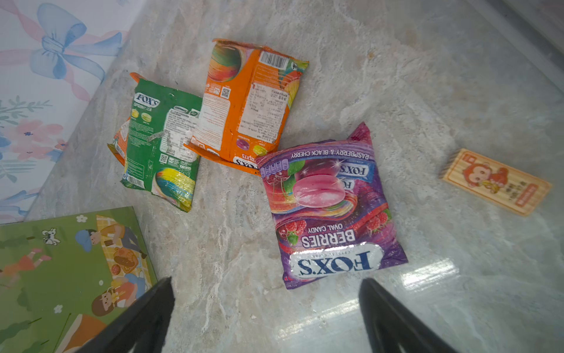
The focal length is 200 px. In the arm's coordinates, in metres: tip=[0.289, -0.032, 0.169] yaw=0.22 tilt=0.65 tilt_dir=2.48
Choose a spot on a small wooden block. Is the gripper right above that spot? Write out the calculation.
Small wooden block: pixel (484, 177)
Spot straight below the gripper: (317, 229)
Offset right in the image ≈ 0.136 m
Offset up in the image ≈ 0.050 m
Image right, in the arm's axes = (cos(yaw), sin(yaw)) = (cos(0.22), sin(0.22)) = (0.976, 0.218)
Image up, in the arm's axes = (-sin(yaw), cos(yaw)) = (-0.218, 0.976)
Move = offset right × image right + offset up × image up = 0.136 × (0.976, 0.218) + 0.050 × (-0.218, 0.976) = (0.122, 0.078) m
Target = tip + move = (0.289, -0.032) + (0.122, 0.078) = (0.411, 0.046) m
Length of the move = √(0.122² + 0.078²) = 0.145 m
Lined up (within 0.02 m)? 0.145 ≥ 0.02, so no
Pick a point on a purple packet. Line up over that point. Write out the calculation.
Purple packet: pixel (332, 216)
Spot straight below the gripper: (317, 229)
Offset right in the image ≈ 0.014 m
Offset up in the image ≈ 0.014 m
Image right, in the arm's axes = (cos(yaw), sin(yaw)) = (cos(0.22), sin(0.22)) = (0.976, 0.218)
Image up, in the arm's axes = (-sin(yaw), cos(yaw)) = (-0.218, 0.976)
Move = offset right × image right + offset up × image up = 0.014 × (0.976, 0.218) + 0.014 × (-0.218, 0.976) = (0.011, 0.017) m
Target = tip + move = (0.289, -0.032) + (0.011, 0.017) = (0.300, -0.015) m
Length of the move = √(0.011² + 0.017²) = 0.02025 m
Lined up before the move (within 0.02 m)? 0.02025 ≥ 0.02, so no
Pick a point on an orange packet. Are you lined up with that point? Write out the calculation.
Orange packet: pixel (253, 76)
Spot straight below the gripper: (317, 229)
Offset right in the image ≈ -0.076 m
Offset up in the image ≈ 0.169 m
Image right, in the arm's axes = (cos(yaw), sin(yaw)) = (cos(0.22), sin(0.22)) = (0.976, 0.218)
Image up, in the arm's axes = (-sin(yaw), cos(yaw)) = (-0.218, 0.976)
Move = offset right × image right + offset up × image up = -0.076 × (0.976, 0.218) + 0.169 × (-0.218, 0.976) = (-0.111, 0.148) m
Target = tip + move = (0.289, -0.032) + (-0.111, 0.148) = (0.178, 0.116) m
Length of the move = √((-0.111)² + 0.148²) = 0.185 m
Lined up (within 0.02 m)? 0.185 ≥ 0.02, so no
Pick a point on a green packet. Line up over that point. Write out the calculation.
Green packet: pixel (161, 164)
Spot straight below the gripper: (317, 229)
Offset right in the image ≈ -0.236 m
Offset up in the image ≈ 0.072 m
Image right, in the arm's axes = (cos(yaw), sin(yaw)) = (cos(0.22), sin(0.22)) = (0.976, 0.218)
Image up, in the arm's axes = (-sin(yaw), cos(yaw)) = (-0.218, 0.976)
Move = offset right × image right + offset up × image up = -0.236 × (0.976, 0.218) + 0.072 × (-0.218, 0.976) = (-0.246, 0.019) m
Target = tip + move = (0.289, -0.032) + (-0.246, 0.019) = (0.043, -0.013) m
Length of the move = √((-0.246)² + 0.019²) = 0.247 m
Lined up before the move (within 0.02 m)? 0.247 ≥ 0.02, so no
